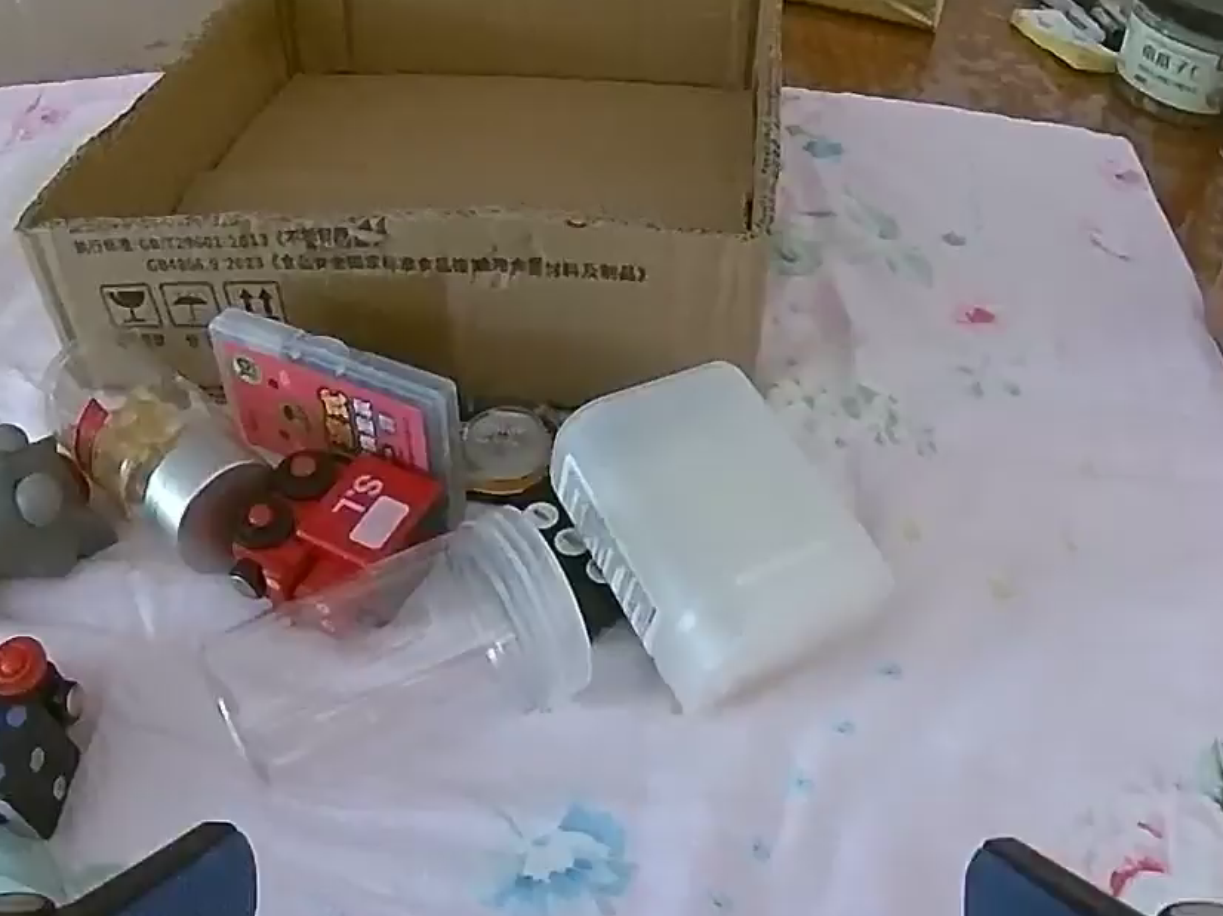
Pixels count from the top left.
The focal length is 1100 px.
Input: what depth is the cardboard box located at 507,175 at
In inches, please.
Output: 17.5 inches
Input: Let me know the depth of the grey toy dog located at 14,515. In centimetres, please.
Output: 30.1 centimetres
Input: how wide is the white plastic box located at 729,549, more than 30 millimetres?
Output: yes
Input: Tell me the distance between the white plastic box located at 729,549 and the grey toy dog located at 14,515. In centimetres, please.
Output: 21.5 centimetres
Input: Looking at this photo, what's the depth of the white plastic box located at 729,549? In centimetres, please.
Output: 28.5 centimetres
